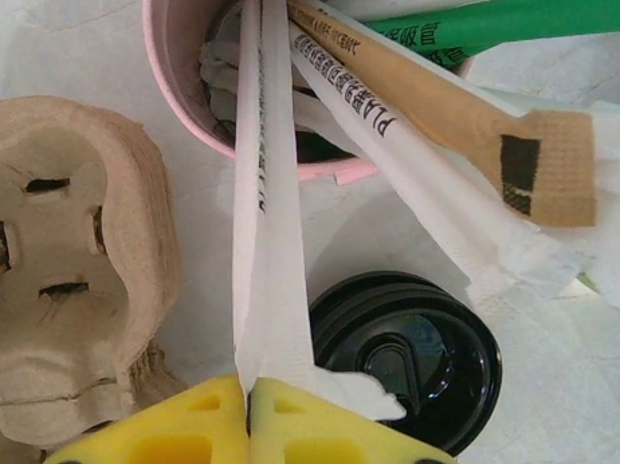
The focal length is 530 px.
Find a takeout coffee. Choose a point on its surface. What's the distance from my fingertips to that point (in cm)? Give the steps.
Where the fingertips would meet: at (247, 405), depth ~ 9.3 cm
Takeout coffee: at (407, 358), depth ~ 24.1 cm
Ahead = object depth - fingertip depth = 24.1 - 9.3 = 14.8 cm
Right of the fingertips ~ 7.6 cm
Down from the fingertips ~ 3.5 cm
Total distance = sqrt(ahead**2 + right**2 + down**2) = sqrt(14.8**2 + 7.6**2 + 3.5**2) = 17.0 cm
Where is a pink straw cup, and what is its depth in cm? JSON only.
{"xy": [185, 32], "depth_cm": 20.0}
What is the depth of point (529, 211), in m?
0.072
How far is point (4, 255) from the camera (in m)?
0.229
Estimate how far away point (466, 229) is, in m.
0.084
